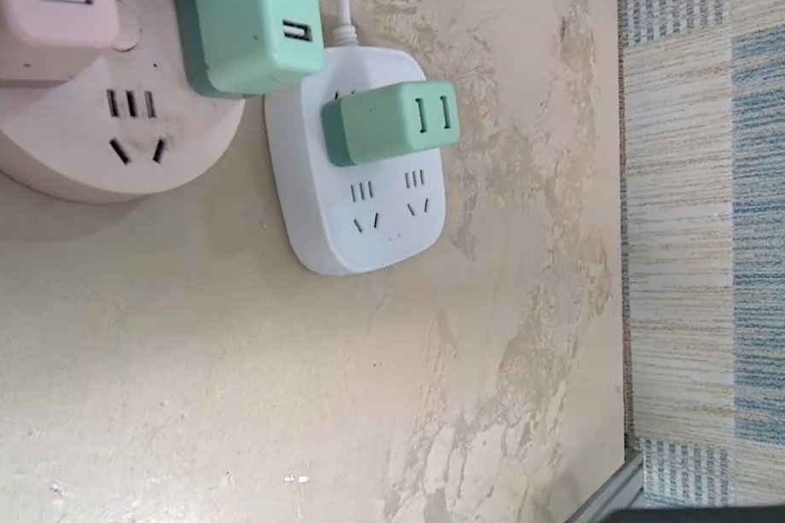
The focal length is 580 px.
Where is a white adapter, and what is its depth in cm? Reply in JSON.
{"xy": [359, 213], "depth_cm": 27.1}
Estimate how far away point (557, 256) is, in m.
0.51
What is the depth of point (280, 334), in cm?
27.4
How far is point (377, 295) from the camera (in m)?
0.33
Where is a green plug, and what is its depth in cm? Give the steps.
Position in the image: (393, 120)
Endpoints: (325, 136), (456, 106)
Size in the image = √((456 − 325)² + (136 − 106)²) = 134 px
Physical size ≈ 5.8 cm
Distance = focal length × physical size ÷ size in the image = 580 × 5.8 ÷ 134 = 25.1 cm
